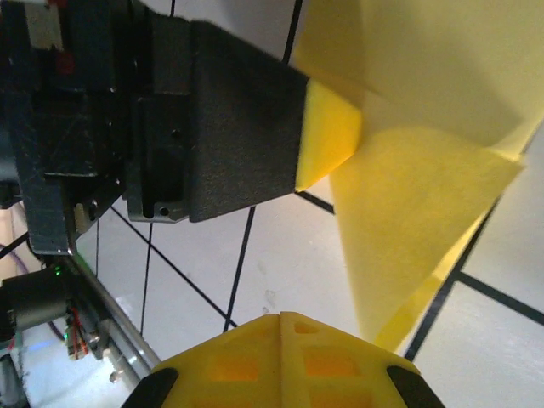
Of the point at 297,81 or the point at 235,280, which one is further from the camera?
the point at 235,280

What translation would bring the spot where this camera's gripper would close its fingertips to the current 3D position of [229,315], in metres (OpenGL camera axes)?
(-0.029, -0.035, -0.121)

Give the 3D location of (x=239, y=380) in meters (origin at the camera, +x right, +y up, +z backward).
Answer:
(-0.006, -0.031, -0.060)

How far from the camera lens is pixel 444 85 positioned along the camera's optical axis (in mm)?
112

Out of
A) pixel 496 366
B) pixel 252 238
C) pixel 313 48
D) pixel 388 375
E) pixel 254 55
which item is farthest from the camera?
pixel 252 238

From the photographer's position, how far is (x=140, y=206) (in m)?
0.109

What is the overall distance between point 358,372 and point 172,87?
0.086 m

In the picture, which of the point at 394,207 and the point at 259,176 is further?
the point at 394,207

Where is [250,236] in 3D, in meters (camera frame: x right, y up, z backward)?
(-0.012, -0.016, -0.189)

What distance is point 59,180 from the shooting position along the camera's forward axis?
79mm

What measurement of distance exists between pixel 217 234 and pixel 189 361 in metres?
0.145

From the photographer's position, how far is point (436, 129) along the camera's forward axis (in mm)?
116

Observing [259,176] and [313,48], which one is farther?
[313,48]

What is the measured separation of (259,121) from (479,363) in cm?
11.3

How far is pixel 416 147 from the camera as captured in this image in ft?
0.398

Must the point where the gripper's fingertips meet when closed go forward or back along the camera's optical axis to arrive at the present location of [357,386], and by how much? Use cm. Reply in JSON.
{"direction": "back", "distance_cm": 3.6}

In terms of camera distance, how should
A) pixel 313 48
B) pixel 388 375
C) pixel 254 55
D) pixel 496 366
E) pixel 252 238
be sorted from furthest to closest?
pixel 252 238
pixel 313 48
pixel 496 366
pixel 254 55
pixel 388 375

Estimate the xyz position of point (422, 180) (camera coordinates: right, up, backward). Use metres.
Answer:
(0.055, 0.010, -0.121)

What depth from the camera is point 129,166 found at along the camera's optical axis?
105 millimetres

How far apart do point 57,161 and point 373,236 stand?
4.40 inches

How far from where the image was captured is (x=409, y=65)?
4.68 inches

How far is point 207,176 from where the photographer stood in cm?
10.3

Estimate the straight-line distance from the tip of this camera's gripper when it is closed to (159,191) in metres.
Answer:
0.059

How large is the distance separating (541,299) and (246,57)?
0.377 feet

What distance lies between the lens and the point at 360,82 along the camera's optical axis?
132mm

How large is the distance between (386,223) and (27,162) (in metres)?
0.117

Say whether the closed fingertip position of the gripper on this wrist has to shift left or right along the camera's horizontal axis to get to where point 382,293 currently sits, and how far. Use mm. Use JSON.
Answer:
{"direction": "right", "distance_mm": 44}
